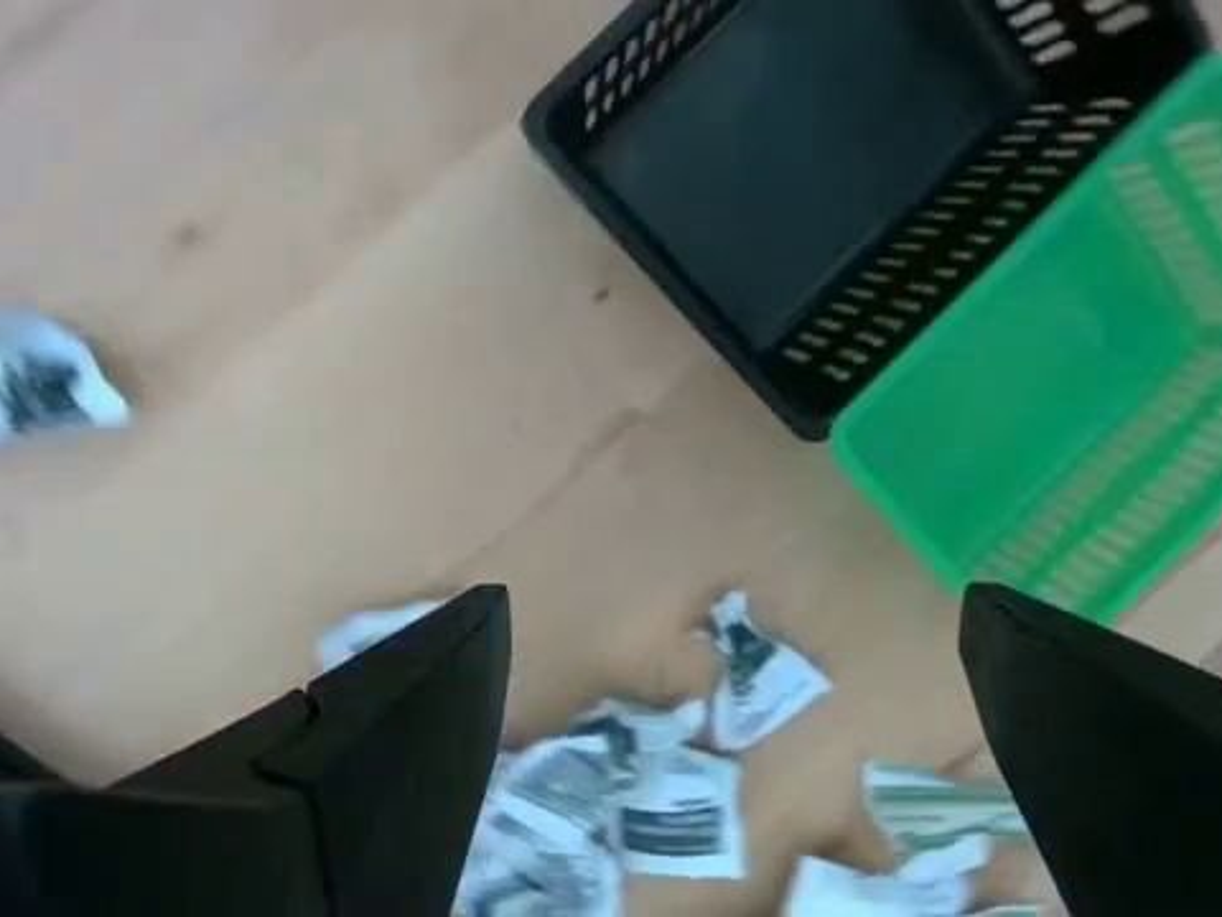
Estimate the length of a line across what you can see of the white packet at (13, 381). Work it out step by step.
Actual span ~ 3.4 cm
Endpoints: (0, 311), (23, 434)
Span in pixels = sqrt((23 - 0)**2 + (434 - 311)**2) = 125 px
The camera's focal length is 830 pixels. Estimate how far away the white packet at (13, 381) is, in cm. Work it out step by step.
Depth = focal length * actual span / span in pixels = 830 * 3.4 / 125 = 22.6 cm
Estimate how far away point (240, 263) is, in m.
0.227
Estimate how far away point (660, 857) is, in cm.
28.5
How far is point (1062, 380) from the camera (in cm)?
28.8
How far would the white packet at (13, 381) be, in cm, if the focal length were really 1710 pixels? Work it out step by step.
Depth = focal length * actual span / span in pixels = 1710 * 3.4 / 125 = 46.5 cm
